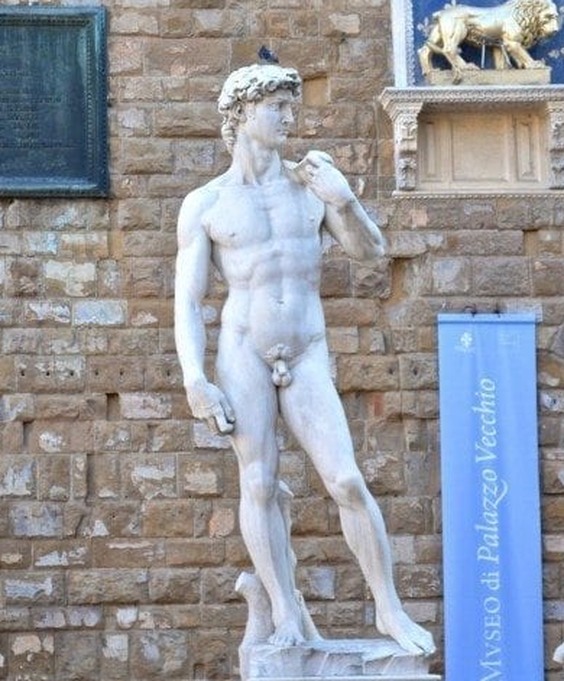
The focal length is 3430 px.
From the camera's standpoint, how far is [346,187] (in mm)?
15064

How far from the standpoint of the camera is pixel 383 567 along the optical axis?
49.1 ft

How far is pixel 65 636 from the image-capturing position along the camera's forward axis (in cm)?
1985

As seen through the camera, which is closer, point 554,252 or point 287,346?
point 287,346

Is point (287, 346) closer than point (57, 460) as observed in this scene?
Yes

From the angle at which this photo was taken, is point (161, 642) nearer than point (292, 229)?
No

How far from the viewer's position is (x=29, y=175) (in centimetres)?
2044

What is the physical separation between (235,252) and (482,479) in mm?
5471

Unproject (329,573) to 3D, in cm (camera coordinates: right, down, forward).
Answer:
(28, 137, 2010)

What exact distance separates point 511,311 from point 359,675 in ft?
21.1

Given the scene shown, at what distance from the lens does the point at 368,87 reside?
68.3 feet

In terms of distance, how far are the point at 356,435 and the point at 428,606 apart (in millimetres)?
1103

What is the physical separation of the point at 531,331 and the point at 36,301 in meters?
2.97

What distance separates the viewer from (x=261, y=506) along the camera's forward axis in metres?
14.9

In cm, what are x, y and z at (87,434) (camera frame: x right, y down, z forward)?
(-114, 55, 2014)

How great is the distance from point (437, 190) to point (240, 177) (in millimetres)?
5591

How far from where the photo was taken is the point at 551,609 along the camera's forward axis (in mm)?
20311

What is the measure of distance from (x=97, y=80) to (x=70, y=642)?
340cm

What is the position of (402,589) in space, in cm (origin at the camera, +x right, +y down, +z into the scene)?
(71, 146, 2015)

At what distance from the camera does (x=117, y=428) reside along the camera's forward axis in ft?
66.2

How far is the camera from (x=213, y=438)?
66.4 ft
